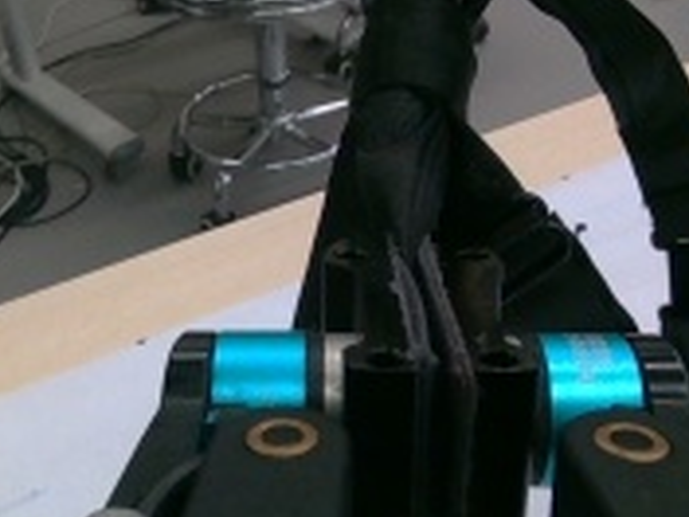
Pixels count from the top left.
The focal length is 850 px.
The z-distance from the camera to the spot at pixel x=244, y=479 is seven centimetres.
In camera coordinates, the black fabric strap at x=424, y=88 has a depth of twelve centimetres.
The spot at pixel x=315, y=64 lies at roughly one hundred eighty centimetres from the camera.
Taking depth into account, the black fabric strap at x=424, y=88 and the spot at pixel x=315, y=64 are one hundred seventy-three centimetres apart.
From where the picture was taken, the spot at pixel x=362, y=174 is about twelve centimetres away.
